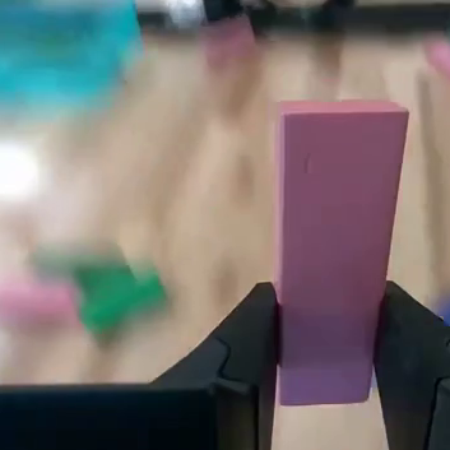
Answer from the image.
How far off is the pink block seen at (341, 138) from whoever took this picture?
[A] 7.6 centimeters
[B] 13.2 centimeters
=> A
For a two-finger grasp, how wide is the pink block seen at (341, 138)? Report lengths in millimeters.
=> 23 millimeters
